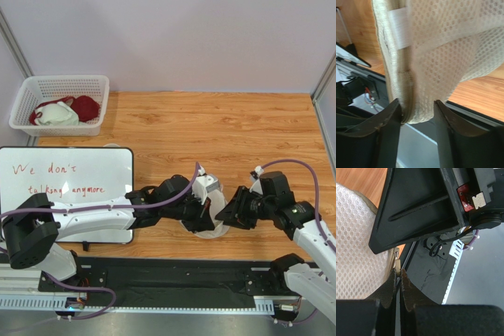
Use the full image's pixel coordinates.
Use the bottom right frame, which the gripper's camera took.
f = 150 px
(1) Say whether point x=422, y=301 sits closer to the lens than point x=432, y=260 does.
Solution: yes
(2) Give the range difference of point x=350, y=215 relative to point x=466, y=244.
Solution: -29.4 centimetres
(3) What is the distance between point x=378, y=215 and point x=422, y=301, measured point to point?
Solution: 7.5 centimetres
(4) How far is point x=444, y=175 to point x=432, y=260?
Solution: 24.9 centimetres
